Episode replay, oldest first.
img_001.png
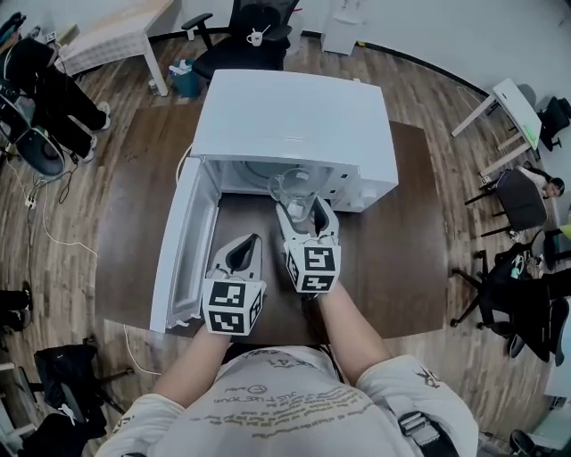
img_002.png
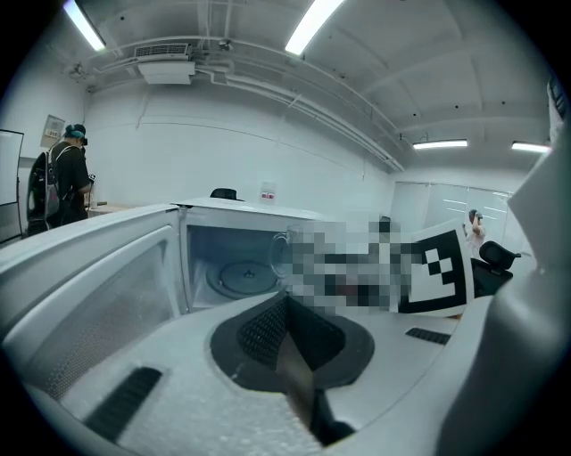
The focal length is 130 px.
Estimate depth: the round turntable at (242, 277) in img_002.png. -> About 0.35 meters
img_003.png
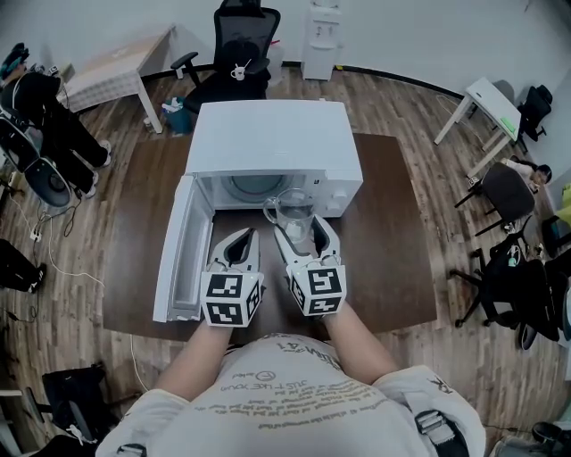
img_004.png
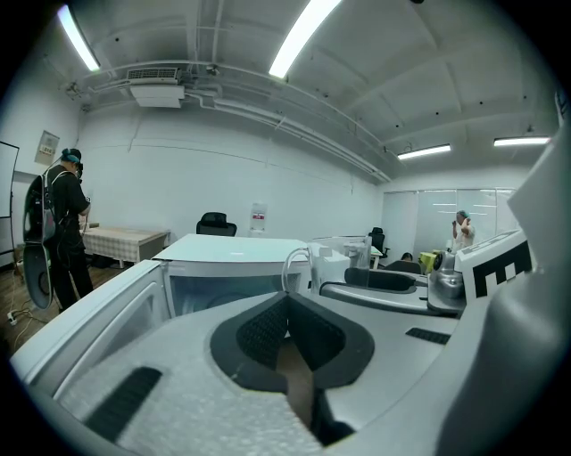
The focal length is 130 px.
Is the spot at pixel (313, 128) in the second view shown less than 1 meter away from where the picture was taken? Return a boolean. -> False
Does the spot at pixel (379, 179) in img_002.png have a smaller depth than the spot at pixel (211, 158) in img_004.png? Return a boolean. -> False
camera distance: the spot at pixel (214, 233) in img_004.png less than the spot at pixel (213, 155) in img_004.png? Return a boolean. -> True
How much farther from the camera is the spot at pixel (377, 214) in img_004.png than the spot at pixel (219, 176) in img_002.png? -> 1.97 meters
